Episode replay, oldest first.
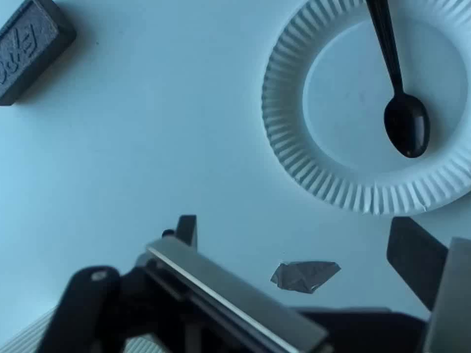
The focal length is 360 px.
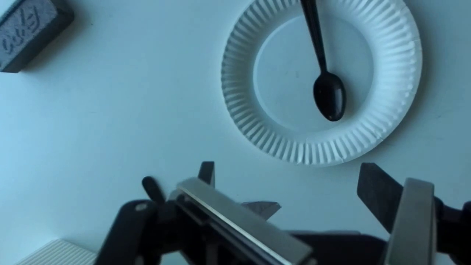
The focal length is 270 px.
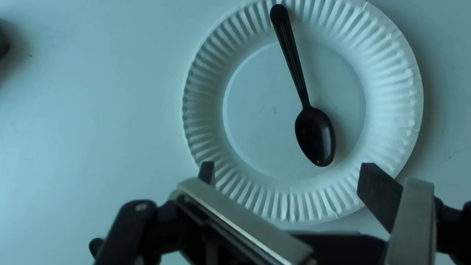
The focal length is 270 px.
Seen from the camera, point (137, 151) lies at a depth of 0.301 m.
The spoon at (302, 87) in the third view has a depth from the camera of 0.258 m.
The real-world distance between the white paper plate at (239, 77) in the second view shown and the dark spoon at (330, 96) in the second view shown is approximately 0.112 m.
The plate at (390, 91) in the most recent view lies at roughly 0.248 m from the camera.
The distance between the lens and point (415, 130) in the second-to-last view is 0.320 m.
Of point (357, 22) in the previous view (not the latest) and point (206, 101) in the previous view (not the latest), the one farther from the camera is point (206, 101) in the previous view (not the latest).
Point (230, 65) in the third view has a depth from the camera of 0.273 m.
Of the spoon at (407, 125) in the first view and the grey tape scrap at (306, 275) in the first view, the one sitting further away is the grey tape scrap.
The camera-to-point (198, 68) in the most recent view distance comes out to 0.266 m.
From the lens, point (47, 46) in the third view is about 0.306 m away.
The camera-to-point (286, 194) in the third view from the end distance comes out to 0.378 m.
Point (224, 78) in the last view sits 0.276 m from the camera.
